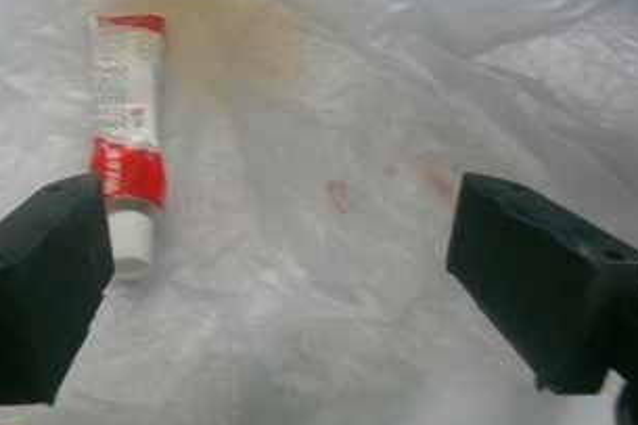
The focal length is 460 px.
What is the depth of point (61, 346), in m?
0.08
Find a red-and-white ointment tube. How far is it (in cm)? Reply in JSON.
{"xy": [126, 36], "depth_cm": 18.9}
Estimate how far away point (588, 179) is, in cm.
19.5
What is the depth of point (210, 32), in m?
0.21
